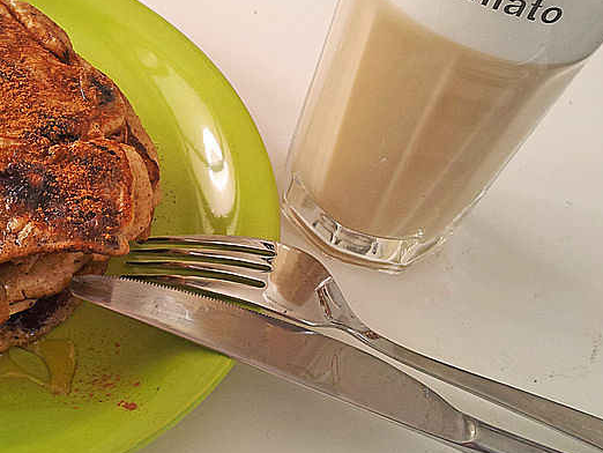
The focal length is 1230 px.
(1) How far apart are the knife blade at [283, 351] and the latte macchiato at [410, 119] in real space, point to point (metres)?
Solution: 0.079 m
(2) the camera and the surface at [275, 442] less than 0.1 m apart?
Solution: no
(3) How far away from the viewer does the knife blade at [283, 351] sit (metres)?
Solution: 0.330 m
(4) Measure the straight-line distance from the glass base at [350, 237] to the surface at [275, 442]. In metres, please.
Solution: 0.080 m
(5) How far off is the latte macchiato at [410, 119] from whoever took this picture (metres)?
Solution: 0.354 m
(6) The glass base at [350, 237]: more than 0.53 m from the lens or not?
Solution: no
(7) What's the 3D distance the surface at [572, 270] to the surface at [218, 266] (metres)?
Solution: 0.127 m
(8) I'd like the distance from the camera to the surface at [410, 97]. In metres, please.
Solution: 0.349 m
